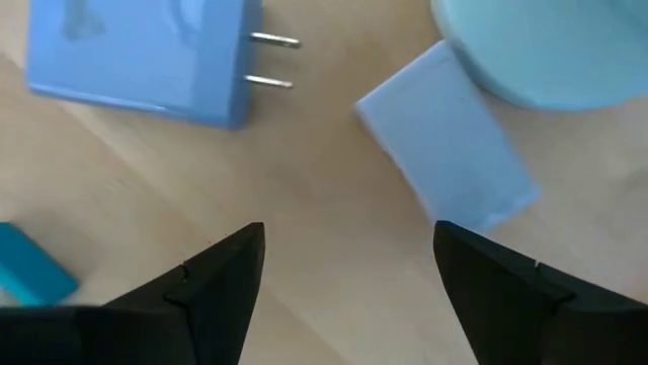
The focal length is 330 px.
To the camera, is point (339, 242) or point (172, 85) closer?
point (172, 85)

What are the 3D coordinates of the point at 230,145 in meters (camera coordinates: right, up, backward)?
(-0.033, 0.013, -0.119)

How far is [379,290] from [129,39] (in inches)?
4.63

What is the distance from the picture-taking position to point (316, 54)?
4.62 inches

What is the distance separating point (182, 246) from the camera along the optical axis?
0.122 m

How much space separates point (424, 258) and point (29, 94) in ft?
0.507

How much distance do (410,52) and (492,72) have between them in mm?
29

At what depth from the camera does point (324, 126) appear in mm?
120

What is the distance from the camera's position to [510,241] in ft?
0.425

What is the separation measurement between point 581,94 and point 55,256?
0.651 ft

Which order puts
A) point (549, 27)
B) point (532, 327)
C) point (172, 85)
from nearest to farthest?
1. point (532, 327)
2. point (172, 85)
3. point (549, 27)

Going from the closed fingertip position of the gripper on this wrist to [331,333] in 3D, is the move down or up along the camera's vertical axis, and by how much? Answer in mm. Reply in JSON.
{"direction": "down", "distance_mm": 42}

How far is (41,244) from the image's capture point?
0.119 m

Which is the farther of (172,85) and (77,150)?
(77,150)

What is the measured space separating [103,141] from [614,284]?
20.7 centimetres

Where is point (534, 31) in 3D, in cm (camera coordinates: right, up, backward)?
(7.3, 5.1, -11.2)

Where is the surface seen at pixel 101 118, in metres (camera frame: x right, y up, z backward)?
(-0.078, 0.022, -0.116)

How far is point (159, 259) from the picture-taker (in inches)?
4.82

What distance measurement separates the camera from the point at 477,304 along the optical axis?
0.082 m

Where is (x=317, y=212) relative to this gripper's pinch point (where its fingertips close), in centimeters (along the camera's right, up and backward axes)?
(-1.2, 0.7, -1.5)

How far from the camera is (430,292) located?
130 mm

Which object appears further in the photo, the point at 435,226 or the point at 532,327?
the point at 435,226

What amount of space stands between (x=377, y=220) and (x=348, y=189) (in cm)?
1.6

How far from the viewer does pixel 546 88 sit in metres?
0.114

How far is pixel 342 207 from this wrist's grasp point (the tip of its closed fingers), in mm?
17

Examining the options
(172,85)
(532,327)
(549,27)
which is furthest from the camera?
(549,27)

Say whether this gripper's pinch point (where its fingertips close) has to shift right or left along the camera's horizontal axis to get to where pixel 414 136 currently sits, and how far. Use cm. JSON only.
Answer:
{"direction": "right", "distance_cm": 2.0}
